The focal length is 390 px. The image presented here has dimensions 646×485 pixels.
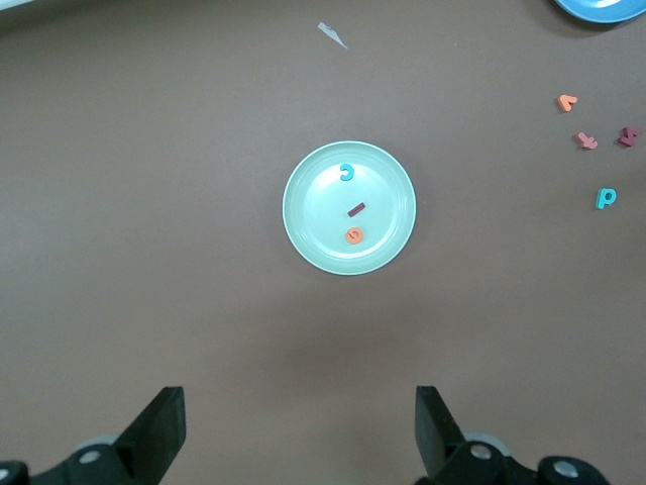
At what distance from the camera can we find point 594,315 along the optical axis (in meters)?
0.623

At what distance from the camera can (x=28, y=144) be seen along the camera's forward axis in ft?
1.939

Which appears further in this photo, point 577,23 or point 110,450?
point 577,23

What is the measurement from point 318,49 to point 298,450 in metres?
0.638

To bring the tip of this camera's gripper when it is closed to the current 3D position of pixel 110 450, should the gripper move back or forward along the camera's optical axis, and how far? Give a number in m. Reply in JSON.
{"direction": "back", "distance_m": 0.057}

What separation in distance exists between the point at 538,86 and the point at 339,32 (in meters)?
0.307

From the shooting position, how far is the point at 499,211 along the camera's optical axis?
0.603 meters

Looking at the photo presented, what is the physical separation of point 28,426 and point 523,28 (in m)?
1.005

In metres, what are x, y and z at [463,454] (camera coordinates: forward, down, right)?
(0.104, 0.055, 0.037)

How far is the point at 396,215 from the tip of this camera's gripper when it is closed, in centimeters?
45.6

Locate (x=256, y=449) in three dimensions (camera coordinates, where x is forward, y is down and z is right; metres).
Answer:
(0.653, 0.339, -0.116)

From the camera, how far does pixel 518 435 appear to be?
0.648 metres

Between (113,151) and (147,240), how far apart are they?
14.5 cm

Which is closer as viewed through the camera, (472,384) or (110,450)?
(110,450)

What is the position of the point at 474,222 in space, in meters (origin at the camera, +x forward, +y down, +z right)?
(0.605, -0.037, 0.231)

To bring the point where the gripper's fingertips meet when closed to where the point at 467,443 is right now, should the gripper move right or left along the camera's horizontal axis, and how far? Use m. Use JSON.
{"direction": "right", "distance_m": 0.051}

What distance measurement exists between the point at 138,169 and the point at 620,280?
77.4 centimetres

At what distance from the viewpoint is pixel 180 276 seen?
0.617m

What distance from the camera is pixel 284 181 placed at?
59.8 cm

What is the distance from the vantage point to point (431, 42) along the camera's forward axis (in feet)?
1.876

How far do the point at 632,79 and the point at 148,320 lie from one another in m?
0.828

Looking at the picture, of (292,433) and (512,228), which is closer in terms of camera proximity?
(512,228)

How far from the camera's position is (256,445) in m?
0.652

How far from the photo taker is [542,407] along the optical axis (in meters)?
0.642

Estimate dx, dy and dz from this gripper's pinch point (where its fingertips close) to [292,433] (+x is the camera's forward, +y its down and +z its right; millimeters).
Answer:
(485, 249, -46)
